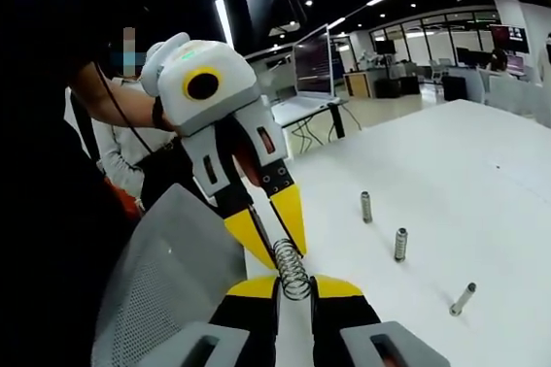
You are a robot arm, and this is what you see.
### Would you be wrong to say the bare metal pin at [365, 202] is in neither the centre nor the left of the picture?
No.

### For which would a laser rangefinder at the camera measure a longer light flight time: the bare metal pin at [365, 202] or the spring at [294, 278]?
The bare metal pin.

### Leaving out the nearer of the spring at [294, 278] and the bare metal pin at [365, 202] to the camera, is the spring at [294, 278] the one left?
No.

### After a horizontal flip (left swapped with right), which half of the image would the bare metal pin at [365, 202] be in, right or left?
Left.

